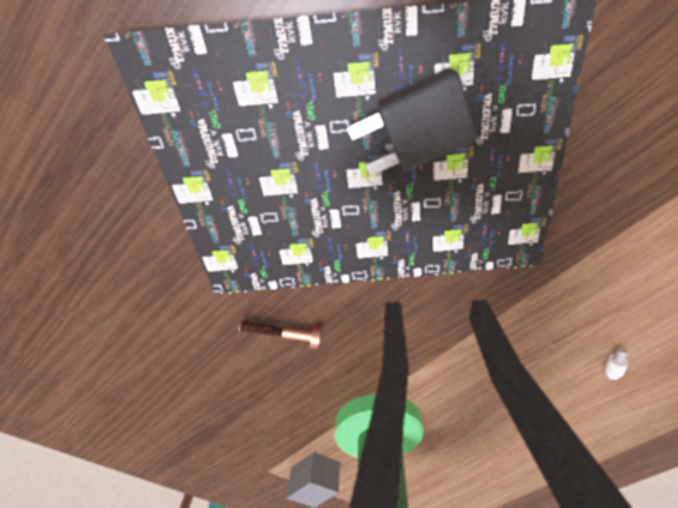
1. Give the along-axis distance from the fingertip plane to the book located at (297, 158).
I'd say 11.2 centimetres.
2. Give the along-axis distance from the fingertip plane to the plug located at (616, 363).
I'd say 12.7 centimetres.
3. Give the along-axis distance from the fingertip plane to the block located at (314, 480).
I'd say 10.8 centimetres.
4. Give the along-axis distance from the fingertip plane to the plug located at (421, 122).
I'd say 9.2 centimetres.
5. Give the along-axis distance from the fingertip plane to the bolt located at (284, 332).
I'd say 11.9 centimetres.
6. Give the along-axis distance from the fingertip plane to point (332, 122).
I'd say 11.2 centimetres.
